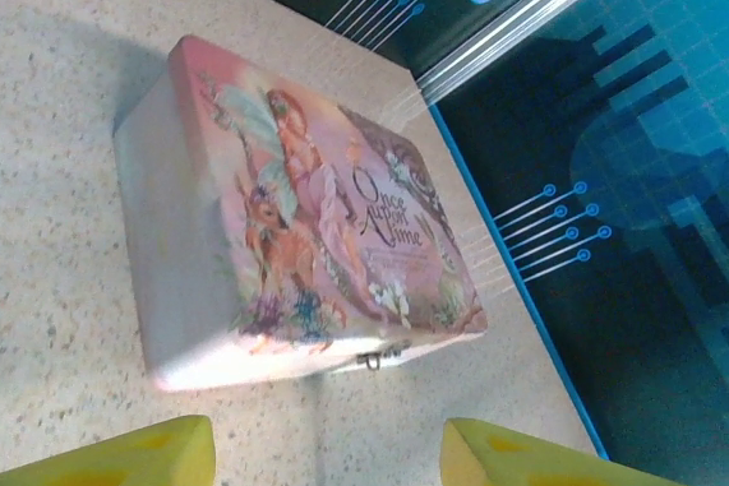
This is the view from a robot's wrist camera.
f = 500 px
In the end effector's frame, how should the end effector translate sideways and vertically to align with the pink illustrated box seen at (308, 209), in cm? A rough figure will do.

left 1 / down 3

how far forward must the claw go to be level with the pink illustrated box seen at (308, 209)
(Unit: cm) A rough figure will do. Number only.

19

